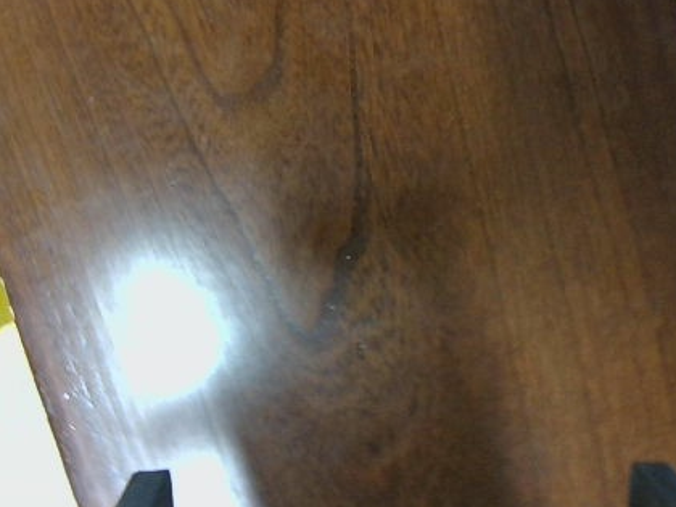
Operator: How far into the scene is the spot at 261,342, counting from the camera in centimeters? Digits only.
Robot: 25.8
Operator: How far into the scene is the spot at 39,21, counting from the camera in centimeters? Digits only.
Robot: 24.2
Operator: How far into the scene is the spot at 556,235, counting from the camera in centimeters? Digits only.
Robot: 25.8
Operator: How far into the scene is the spot at 596,137, counting from the camera in centimeters? Digits only.
Robot: 25.4
Operator: How far into the scene is the spot at 350,20, counting from the camera in centimeters? Digits only.
Robot: 24.6
Operator: How far into the scene is the spot at 443,340, counting from the camera in centimeters? Digits only.
Robot: 26.1
Operator: How far away from the viewer does the spot at 335,94 sit in centimeters? Digits only.
Robot: 24.9
